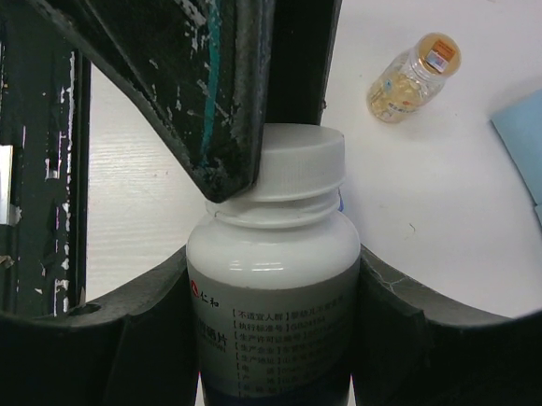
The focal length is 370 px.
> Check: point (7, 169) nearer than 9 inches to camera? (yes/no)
no
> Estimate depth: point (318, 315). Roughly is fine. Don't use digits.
four inches
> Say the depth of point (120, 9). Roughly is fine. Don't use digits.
three inches
